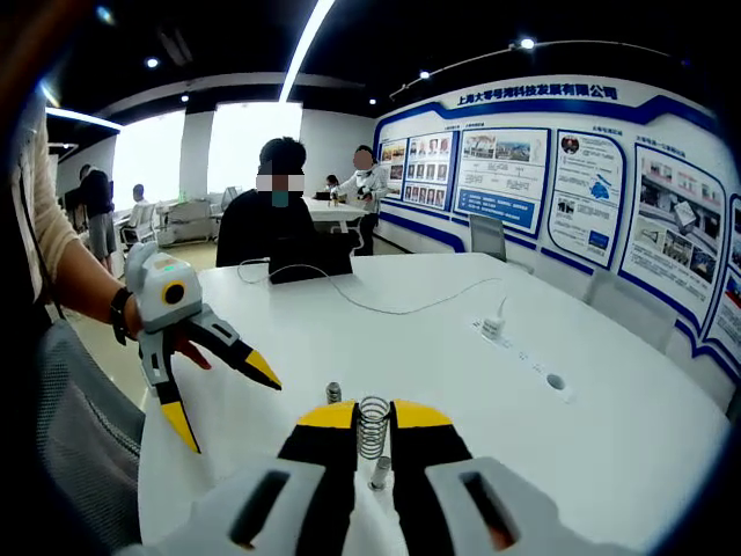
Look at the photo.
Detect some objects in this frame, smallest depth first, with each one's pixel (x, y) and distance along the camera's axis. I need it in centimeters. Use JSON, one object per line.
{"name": "small metal cylinder", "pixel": [383, 463], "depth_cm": 15.2}
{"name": "small metal cylinder", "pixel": [334, 392], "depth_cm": 22.4}
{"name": "white charger plug", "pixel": [492, 327], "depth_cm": 41.7}
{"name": "black laptop", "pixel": [331, 253], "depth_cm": 62.6}
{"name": "white office chair", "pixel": [488, 236], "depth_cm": 184.8}
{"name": "blue white wall poster", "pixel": [501, 174], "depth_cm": 202.4}
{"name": "blue white wall poster", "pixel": [428, 167], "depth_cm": 301.5}
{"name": "blue white wall poster", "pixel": [393, 156], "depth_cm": 377.8}

